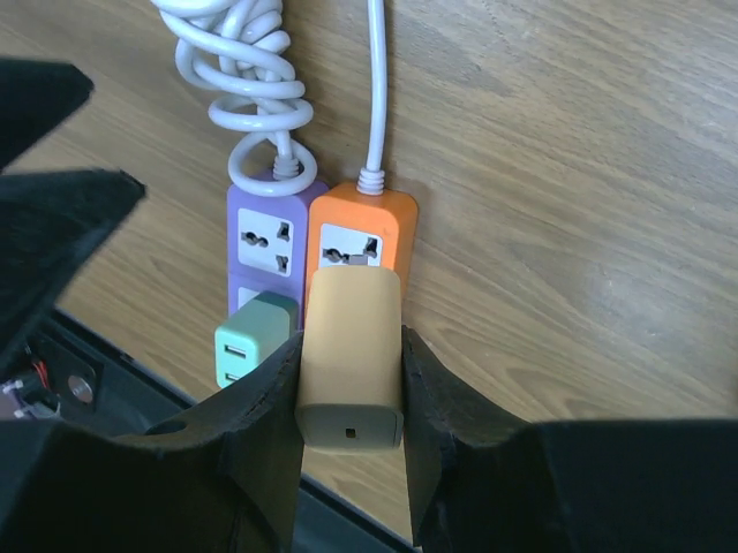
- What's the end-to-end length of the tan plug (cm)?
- 5.2 cm or so.
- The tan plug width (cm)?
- 2.6 cm, roughly.
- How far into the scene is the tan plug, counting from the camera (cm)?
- It's 11.1 cm away.
